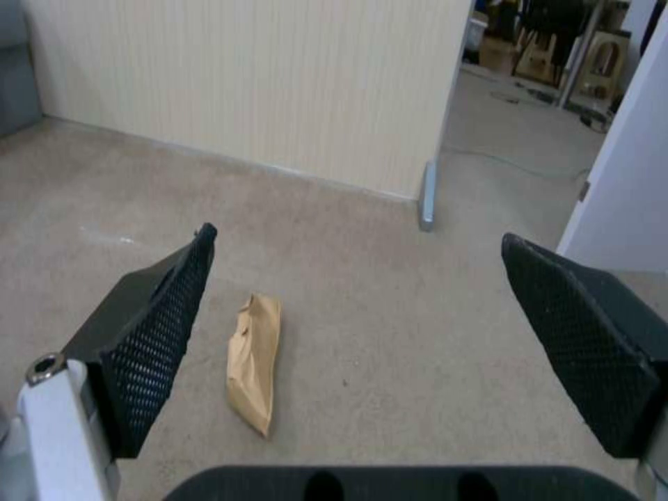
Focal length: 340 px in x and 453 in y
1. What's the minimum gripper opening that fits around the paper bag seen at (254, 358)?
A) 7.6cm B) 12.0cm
A)
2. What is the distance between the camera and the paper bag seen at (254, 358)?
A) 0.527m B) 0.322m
A)
